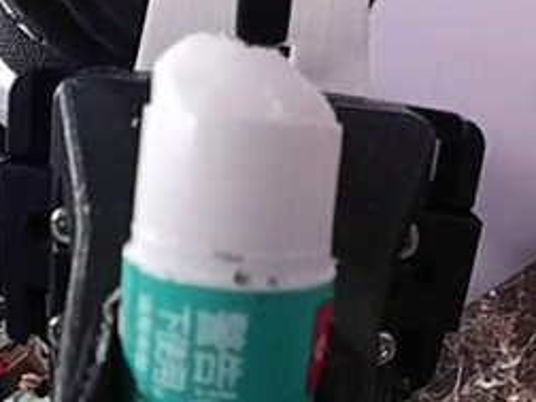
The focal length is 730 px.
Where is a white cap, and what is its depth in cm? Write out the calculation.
Location: (239, 160)
Edge pixels: (229, 262), (251, 46)
Span in the image = sqrt((251 - 229)^2 + (262 - 46)^2) = 217 px
True span: about 2.1 cm
Depth = focal length * true span / span in the image = 730 * 2.1 / 217 = 7.1 cm
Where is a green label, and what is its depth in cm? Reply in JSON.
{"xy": [224, 362], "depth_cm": 7.0}
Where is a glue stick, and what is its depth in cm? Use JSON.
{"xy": [228, 266], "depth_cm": 6.8}
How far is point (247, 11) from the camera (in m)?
0.139
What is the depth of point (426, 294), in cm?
14.5
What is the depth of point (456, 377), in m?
0.575
